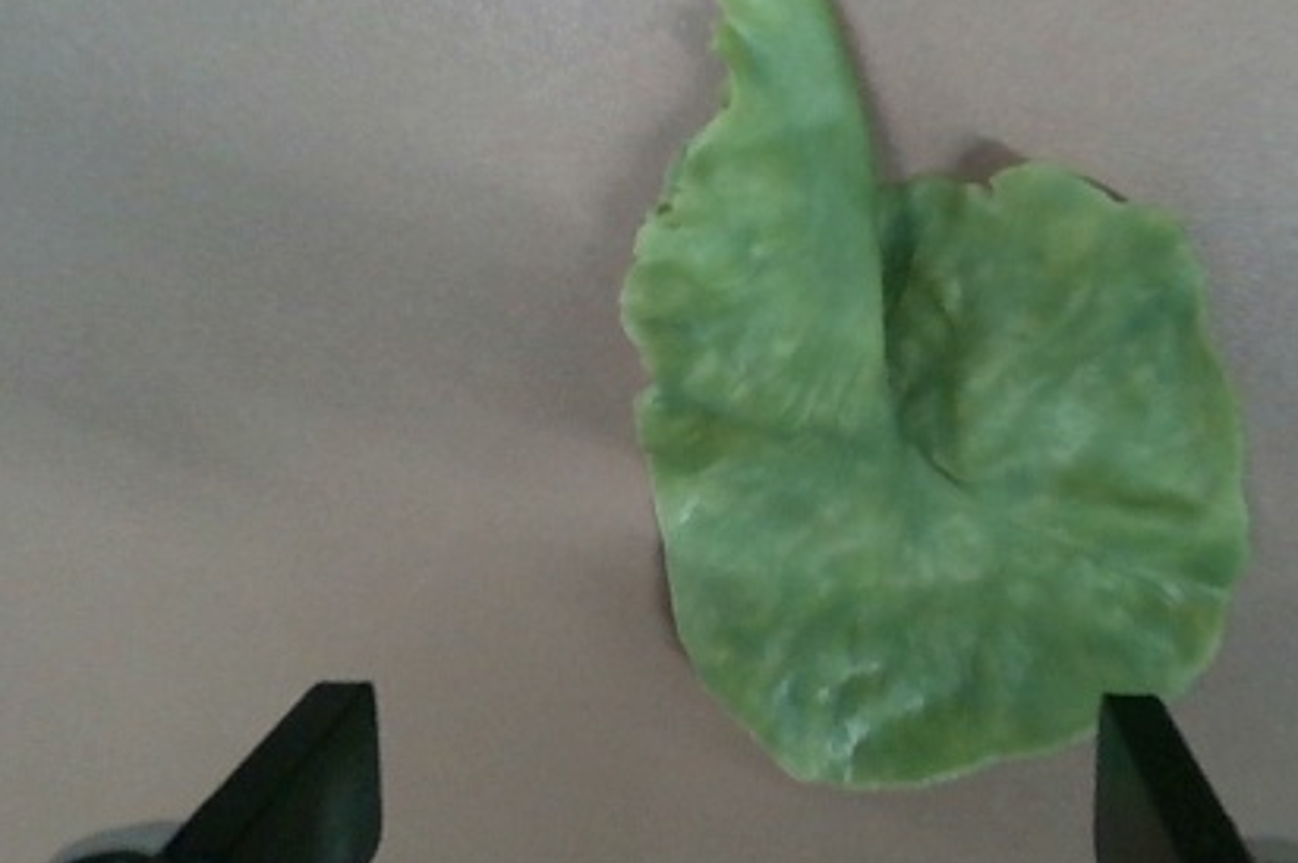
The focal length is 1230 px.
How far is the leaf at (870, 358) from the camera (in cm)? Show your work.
Actual size ≈ 9.6 cm
Edge pixels: (640, 404), (1202, 293)
Size in the image = √((1202 - 640)² + (404 - 293)²) = 573 px
Depth = focal length · actual size / size in the image = 1230 · 9.6 / 573 = 20.6 cm
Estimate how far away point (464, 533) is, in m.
0.223
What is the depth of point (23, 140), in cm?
20.9
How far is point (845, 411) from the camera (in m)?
0.201
